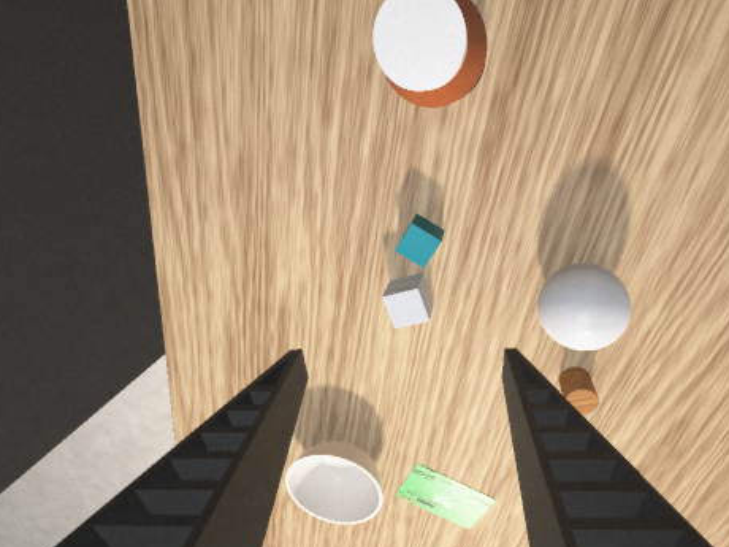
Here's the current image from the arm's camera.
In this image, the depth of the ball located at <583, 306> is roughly 8.7in.
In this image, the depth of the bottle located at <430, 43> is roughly 5.1in.
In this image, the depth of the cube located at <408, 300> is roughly 11.1in.
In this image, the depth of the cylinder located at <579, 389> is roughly 10.8in.
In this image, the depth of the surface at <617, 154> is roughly 9.1in.
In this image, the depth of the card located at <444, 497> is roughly 15.5in.
